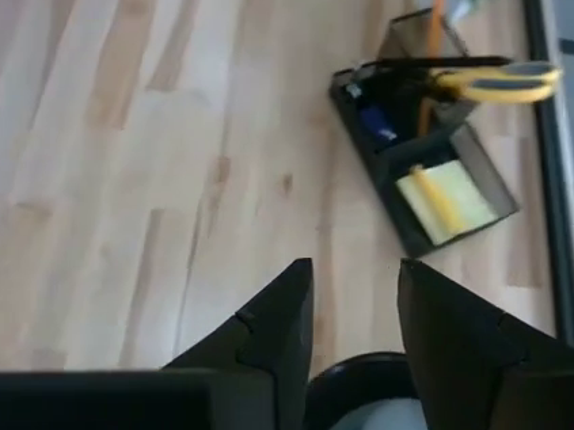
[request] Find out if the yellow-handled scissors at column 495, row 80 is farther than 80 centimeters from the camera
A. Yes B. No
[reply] B.
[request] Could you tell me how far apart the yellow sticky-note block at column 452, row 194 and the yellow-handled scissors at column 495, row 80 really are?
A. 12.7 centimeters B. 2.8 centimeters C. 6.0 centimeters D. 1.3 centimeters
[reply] A.
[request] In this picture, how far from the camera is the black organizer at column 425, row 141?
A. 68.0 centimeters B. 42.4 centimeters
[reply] B.
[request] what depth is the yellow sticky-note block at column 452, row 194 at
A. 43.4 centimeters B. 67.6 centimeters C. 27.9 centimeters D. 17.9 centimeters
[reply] A.
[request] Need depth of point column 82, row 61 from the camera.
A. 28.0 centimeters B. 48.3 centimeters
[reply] B.
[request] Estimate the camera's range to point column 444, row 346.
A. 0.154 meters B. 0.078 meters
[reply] B.
